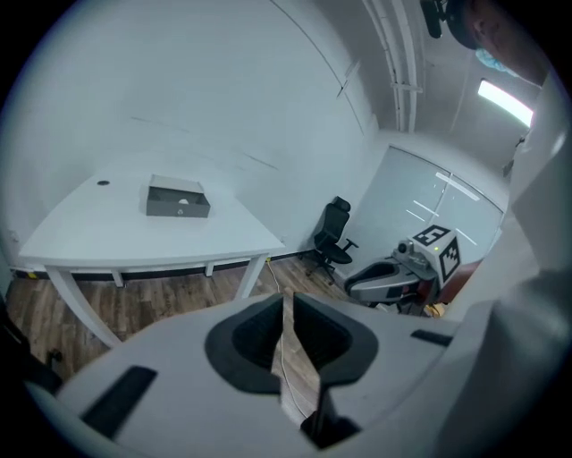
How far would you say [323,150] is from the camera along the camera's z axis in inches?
46.61

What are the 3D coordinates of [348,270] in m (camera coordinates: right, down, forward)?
(1.048, 0.728, 2.156)

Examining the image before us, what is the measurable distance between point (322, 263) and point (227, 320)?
6.888 ft

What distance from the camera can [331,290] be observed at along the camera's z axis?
1714 millimetres

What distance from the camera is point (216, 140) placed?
0.602 m

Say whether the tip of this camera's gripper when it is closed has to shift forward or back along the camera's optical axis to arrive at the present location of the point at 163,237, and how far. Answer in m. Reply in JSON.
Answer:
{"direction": "forward", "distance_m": 0.157}

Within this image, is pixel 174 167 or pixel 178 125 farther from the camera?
pixel 174 167

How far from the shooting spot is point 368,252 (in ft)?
6.393

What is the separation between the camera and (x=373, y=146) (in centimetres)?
180.9

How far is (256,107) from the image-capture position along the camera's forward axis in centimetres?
62.0

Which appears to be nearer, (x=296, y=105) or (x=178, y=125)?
(x=178, y=125)

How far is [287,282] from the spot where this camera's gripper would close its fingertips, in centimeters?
148.9

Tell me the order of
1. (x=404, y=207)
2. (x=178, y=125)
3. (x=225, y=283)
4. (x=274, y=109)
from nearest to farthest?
(x=178, y=125)
(x=274, y=109)
(x=225, y=283)
(x=404, y=207)

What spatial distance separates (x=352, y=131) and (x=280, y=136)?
1.068 meters

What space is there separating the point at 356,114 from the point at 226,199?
1663 mm

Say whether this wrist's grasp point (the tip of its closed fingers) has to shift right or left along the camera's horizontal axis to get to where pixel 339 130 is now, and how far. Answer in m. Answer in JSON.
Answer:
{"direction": "right", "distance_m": 0.523}

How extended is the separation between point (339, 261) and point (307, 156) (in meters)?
1.330

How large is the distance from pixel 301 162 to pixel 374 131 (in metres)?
1.635

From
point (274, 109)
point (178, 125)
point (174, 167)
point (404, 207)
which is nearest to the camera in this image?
point (178, 125)

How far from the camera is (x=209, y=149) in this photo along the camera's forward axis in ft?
1.982

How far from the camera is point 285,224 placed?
1.425m

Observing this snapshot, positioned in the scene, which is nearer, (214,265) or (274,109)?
(274,109)

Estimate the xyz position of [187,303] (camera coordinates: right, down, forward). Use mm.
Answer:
(-712, 536, 755)

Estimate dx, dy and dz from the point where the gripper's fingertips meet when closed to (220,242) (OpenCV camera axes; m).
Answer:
(-0.214, -0.009, 0.278)

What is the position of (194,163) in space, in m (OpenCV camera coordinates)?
(-0.492, -0.346, 0.590)

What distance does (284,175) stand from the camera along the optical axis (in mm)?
1060

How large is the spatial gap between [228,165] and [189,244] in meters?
0.602
